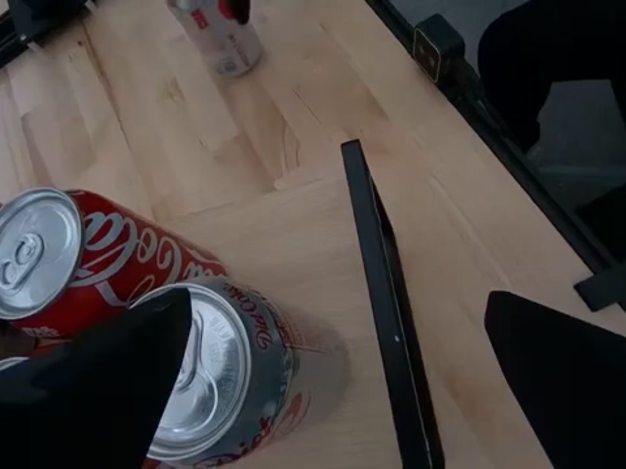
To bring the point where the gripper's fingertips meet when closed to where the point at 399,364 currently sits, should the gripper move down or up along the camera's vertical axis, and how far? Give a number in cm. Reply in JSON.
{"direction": "down", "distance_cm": 4.1}

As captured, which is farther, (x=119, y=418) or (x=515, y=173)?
(x=515, y=173)

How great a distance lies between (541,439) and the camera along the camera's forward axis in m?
0.088

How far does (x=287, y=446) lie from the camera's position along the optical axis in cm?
23.2

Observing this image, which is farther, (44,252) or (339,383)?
(339,383)

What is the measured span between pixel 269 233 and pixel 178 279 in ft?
0.278

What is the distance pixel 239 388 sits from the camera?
0.407 feet

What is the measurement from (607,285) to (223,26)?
0.433 meters

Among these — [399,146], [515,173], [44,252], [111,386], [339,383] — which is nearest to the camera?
[111,386]

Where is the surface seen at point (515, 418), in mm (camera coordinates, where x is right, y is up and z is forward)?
(160, -145, 332)

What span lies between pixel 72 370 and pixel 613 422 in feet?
0.287

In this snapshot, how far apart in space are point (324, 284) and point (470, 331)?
0.173 meters

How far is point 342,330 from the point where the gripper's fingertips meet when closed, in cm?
13.8

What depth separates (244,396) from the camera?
12.3 centimetres

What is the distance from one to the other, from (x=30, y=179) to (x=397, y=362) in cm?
56.3

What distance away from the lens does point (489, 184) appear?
0.390 metres

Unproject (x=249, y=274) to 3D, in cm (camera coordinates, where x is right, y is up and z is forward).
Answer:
(-4.0, -2.5, 26.8)

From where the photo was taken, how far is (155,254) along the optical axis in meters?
0.184

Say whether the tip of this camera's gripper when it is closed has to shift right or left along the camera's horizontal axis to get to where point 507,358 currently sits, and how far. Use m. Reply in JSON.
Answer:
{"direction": "right", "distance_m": 0.038}

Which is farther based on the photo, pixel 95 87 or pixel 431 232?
pixel 95 87

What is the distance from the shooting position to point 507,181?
0.387 m

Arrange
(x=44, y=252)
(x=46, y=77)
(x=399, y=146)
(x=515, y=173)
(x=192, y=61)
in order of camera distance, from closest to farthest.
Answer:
1. (x=44, y=252)
2. (x=515, y=173)
3. (x=399, y=146)
4. (x=192, y=61)
5. (x=46, y=77)

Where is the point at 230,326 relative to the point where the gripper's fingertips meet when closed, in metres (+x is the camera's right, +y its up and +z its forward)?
(-0.034, -0.009, 0.021)

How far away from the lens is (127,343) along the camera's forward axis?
7.5 centimetres

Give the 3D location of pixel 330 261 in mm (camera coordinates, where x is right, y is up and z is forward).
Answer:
(11, -16, 256)

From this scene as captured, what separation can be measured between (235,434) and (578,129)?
2.439 feet

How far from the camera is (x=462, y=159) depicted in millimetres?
404
